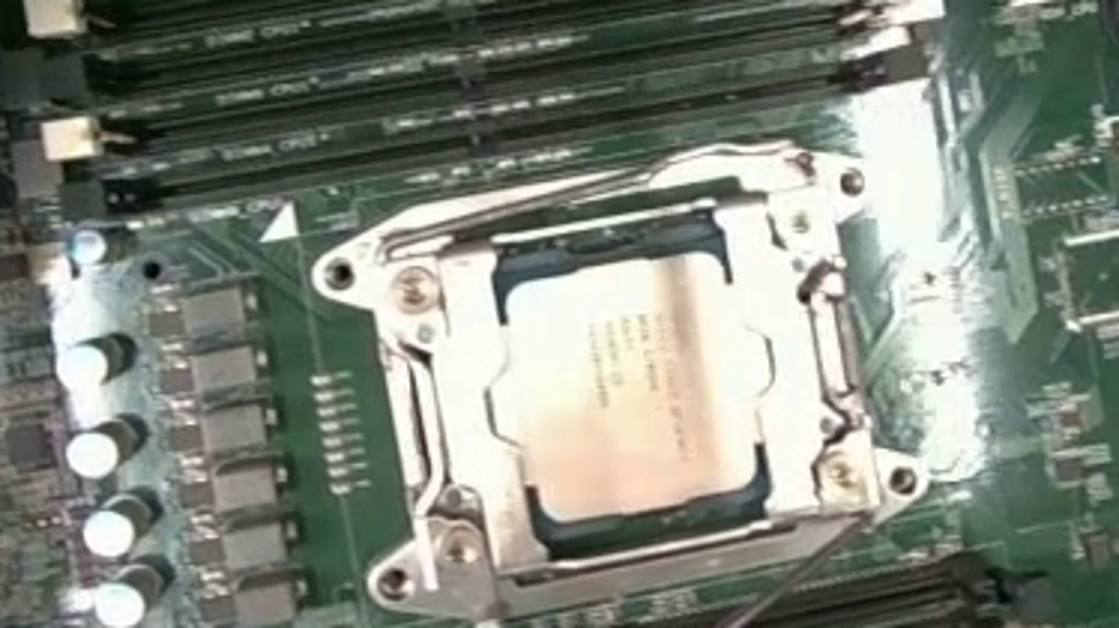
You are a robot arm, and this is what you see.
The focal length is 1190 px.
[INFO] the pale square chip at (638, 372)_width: 1.9 inches
